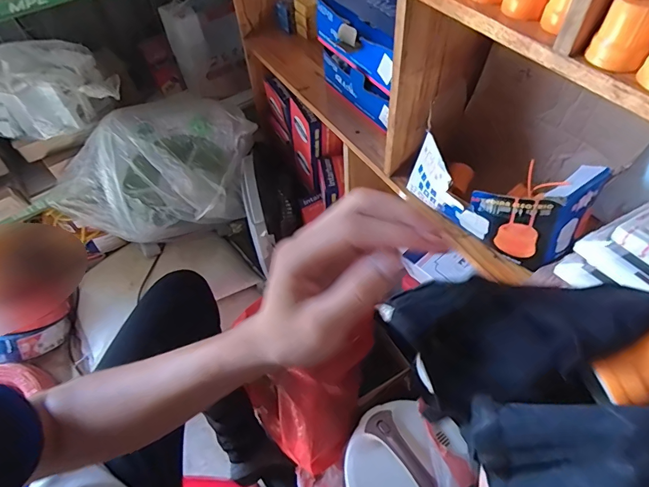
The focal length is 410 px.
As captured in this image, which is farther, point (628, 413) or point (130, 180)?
point (130, 180)

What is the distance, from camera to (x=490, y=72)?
23.21 inches

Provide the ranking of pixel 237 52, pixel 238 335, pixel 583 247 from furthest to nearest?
pixel 237 52 > pixel 583 247 > pixel 238 335

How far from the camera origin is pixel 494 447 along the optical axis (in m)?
0.213

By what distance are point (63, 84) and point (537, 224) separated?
1.069 m

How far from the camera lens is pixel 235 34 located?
115.8cm

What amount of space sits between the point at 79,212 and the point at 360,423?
93.8 centimetres

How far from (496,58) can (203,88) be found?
0.956m

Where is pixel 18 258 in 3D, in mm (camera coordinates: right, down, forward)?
(-873, 43, 1170)

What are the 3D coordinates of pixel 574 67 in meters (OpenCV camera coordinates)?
(0.205, -0.145, 0.337)

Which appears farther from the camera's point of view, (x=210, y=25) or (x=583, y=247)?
(x=210, y=25)

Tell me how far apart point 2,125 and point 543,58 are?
121.2 centimetres

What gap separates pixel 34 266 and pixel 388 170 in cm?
109.1

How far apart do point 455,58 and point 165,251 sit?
967mm

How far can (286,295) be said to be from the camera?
0.250 metres

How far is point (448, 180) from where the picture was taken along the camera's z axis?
0.528m

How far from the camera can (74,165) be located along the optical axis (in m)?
1.083

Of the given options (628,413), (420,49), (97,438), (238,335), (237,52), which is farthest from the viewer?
(237,52)

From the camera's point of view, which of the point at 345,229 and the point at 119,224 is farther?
the point at 119,224

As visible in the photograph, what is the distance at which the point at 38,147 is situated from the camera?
1063 mm

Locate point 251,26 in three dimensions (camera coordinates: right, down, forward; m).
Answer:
(-0.180, -0.538, 1.016)

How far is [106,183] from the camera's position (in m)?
1.063

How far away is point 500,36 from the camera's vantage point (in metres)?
0.386
